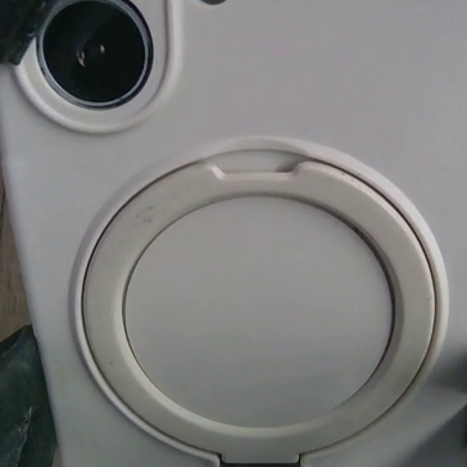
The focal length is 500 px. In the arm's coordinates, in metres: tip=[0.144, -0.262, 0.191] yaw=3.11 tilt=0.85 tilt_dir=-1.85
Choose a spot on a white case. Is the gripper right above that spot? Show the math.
White case: at (316, 135)
Where the gripper would land: (259, 355)
Error right in the image ≈ -0.001 m
Error up in the image ≈ 0.029 m
Image right, in the arm's axes = (cos(yaw), sin(yaw)) = (cos(3.11), sin(3.11)) = (-1.000, 0.032)
Image up, in the arm's axes = (-sin(yaw), cos(yaw)) = (-0.032, -1.000)
Move = error right × image right + error up × image up = -0.001 × (-1.000, 0.032) + 0.029 × (-0.032, -1.000) = (0.000, -0.029) m
Target = tip + move = (0.144, -0.262) + (0.000, -0.029) = (0.144, -0.291) m
Distance to move = √(0.000² + (-0.029)²) = 0.029 m
Lined up (within 0.02 m)? 0.029 ≥ 0.02, so no
